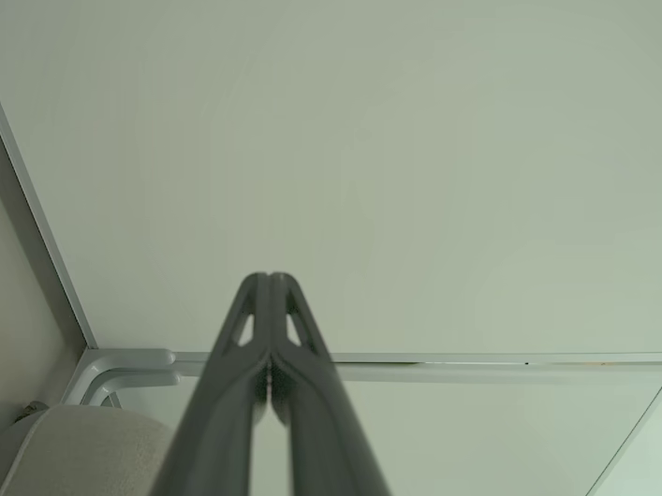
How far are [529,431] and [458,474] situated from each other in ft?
0.631

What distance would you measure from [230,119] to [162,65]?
0.119 metres

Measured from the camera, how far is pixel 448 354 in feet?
2.921

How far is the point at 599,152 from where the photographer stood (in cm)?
71.0

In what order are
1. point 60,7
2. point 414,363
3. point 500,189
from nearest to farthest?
1. point 60,7
2. point 500,189
3. point 414,363

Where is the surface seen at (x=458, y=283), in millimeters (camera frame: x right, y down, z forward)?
(214, 61, 816)

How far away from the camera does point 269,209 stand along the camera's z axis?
75.0cm

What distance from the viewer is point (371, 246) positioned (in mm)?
783

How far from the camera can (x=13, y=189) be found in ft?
2.571

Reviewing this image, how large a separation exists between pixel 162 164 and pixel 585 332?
2.589 ft

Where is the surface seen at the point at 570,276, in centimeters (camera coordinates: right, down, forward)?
(39.0, 4.9, 81.0)

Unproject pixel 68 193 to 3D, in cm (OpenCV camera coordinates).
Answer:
(-43.5, -9.5, 71.2)

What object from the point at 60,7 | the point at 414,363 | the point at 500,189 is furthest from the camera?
the point at 414,363

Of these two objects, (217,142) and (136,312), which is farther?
(136,312)

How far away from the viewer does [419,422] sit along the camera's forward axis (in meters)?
0.966

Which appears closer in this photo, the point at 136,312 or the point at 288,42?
the point at 288,42

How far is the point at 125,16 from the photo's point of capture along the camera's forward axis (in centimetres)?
60.6

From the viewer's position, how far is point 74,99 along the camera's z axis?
2.120 ft

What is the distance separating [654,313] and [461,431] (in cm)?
41.1

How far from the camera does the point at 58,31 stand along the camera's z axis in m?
0.604

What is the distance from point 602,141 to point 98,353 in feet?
3.120

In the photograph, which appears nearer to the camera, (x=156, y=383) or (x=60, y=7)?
(x=60, y=7)

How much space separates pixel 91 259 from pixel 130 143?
238mm
